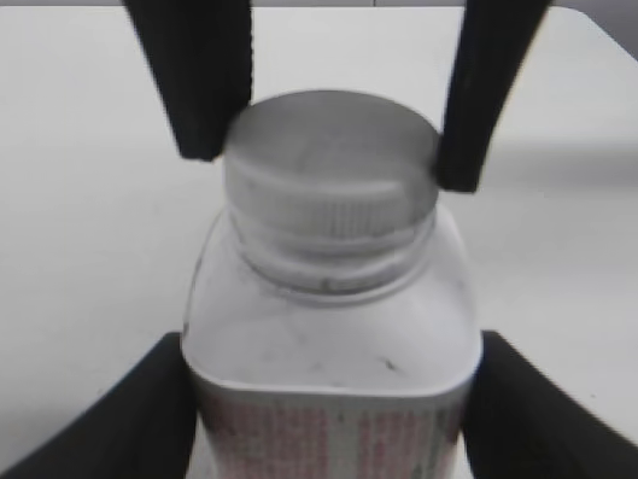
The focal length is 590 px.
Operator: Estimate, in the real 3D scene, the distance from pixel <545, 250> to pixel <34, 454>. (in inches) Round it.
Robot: 10 inches
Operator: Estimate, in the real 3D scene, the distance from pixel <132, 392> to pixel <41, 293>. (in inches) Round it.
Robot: 7 inches
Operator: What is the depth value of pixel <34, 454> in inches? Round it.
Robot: 3 inches
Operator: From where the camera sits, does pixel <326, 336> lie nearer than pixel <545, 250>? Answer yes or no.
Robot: yes
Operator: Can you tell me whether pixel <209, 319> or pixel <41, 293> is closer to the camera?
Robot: pixel <209, 319>
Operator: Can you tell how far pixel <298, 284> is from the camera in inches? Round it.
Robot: 4 inches
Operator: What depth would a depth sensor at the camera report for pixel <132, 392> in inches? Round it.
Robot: 4 inches
